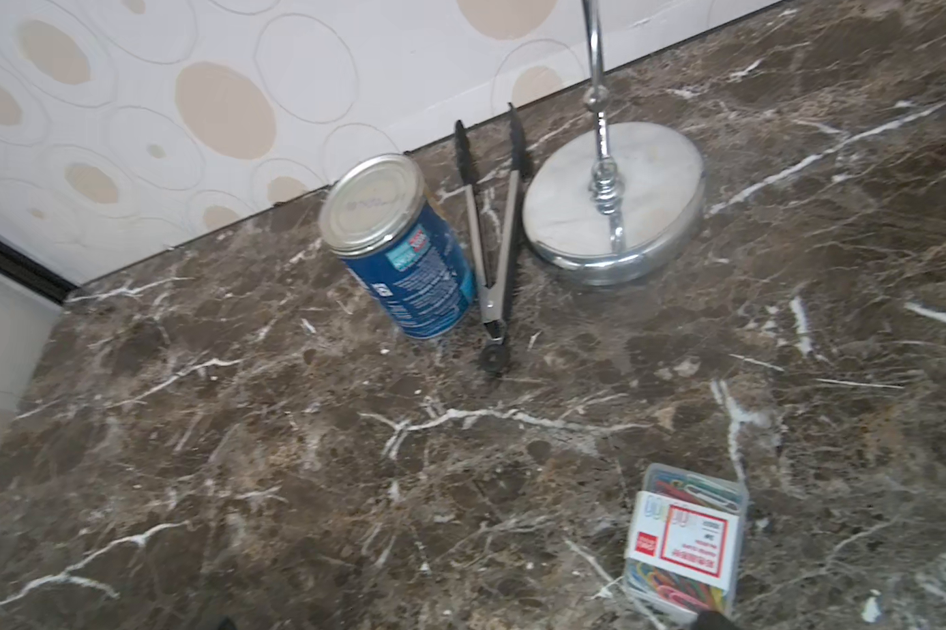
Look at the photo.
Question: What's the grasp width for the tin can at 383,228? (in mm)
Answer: 76

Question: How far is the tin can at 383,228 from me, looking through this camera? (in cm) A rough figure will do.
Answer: 31

